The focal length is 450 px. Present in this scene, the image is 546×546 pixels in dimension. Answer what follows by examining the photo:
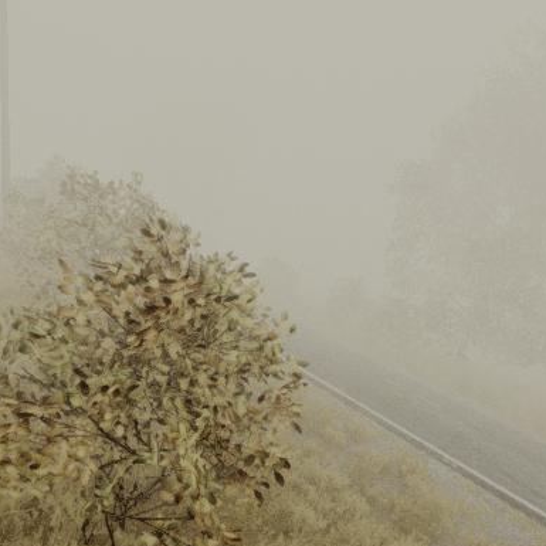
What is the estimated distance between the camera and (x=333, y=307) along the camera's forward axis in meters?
32.4

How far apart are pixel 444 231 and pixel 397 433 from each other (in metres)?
20.8

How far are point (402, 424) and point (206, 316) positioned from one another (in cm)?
817

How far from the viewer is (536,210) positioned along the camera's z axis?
22.4 m

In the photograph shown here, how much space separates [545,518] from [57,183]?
21566mm

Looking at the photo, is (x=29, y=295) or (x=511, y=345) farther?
(x=511, y=345)

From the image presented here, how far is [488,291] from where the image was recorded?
23294 millimetres

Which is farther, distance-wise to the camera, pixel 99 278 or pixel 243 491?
pixel 243 491

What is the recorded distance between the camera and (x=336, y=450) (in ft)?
25.8

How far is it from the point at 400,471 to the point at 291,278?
26.7 m

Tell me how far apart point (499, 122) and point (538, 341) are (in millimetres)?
12272

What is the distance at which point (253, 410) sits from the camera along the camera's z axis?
343 cm

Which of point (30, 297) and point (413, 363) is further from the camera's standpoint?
point (413, 363)

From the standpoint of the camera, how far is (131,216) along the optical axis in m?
10.4

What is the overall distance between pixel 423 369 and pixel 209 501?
19188 millimetres

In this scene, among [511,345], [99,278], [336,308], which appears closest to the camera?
[99,278]

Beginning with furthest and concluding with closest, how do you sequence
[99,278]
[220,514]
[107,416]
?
[220,514] > [99,278] > [107,416]

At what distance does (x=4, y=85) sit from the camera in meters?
19.1

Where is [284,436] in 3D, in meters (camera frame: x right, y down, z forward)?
(0.21, 2.79, 7.39)

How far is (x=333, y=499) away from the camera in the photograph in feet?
19.7

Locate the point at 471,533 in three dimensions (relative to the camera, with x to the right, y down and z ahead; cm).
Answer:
(288, 378, 586)

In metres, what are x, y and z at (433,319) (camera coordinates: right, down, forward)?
(8.64, 2.57, 23.50)
